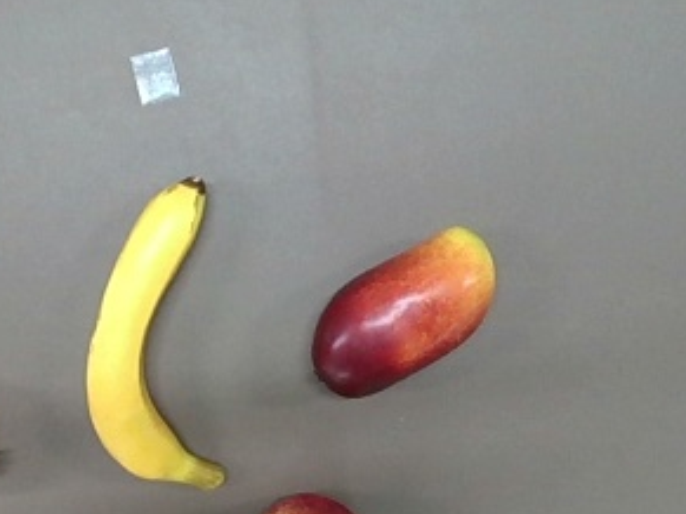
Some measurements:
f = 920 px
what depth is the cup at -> This photo doesn't show any cup.
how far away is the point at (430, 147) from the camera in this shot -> The camera is 22.3 inches from the point at (430, 147).
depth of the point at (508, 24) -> About 22.3 inches from the camera.
